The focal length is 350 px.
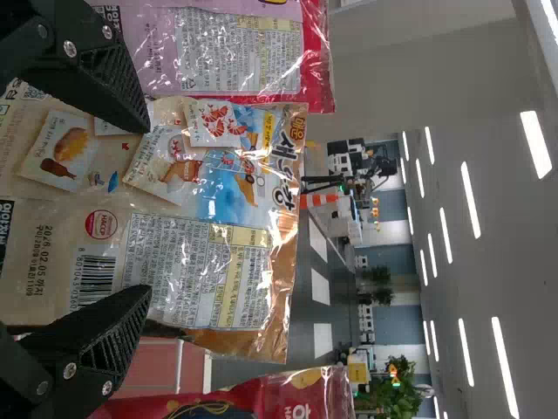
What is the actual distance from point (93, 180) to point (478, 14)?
177.6 cm

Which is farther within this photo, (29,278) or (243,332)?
(243,332)

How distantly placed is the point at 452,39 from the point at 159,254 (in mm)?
1765

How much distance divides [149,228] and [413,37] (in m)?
1.722

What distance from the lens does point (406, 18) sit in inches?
60.85

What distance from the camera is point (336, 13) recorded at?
1.625m

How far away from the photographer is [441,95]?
181.9cm

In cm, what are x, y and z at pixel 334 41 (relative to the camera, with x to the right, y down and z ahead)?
(25.1, -81.2, 167.0)

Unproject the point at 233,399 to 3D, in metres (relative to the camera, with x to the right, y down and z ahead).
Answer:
(-0.026, 0.102, 0.181)

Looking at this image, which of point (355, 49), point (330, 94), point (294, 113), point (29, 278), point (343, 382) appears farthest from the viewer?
point (355, 49)

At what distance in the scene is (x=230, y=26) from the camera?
25.3cm

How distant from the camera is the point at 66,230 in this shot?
174mm

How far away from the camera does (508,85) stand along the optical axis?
67.15 inches

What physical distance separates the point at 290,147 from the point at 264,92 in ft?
0.223

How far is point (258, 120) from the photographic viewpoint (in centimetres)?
21.9

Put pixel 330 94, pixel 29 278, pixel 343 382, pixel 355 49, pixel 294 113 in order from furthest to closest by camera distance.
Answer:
pixel 355 49, pixel 330 94, pixel 294 113, pixel 343 382, pixel 29 278

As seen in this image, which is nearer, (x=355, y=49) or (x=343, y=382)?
(x=343, y=382)

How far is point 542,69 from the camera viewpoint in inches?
8.50

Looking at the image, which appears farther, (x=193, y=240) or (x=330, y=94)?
(x=330, y=94)

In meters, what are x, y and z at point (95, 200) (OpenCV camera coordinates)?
(-0.098, -0.004, 0.179)

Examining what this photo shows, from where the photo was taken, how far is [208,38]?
9.86 inches

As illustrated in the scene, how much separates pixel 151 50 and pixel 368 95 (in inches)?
70.41

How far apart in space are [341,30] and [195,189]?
1.712m
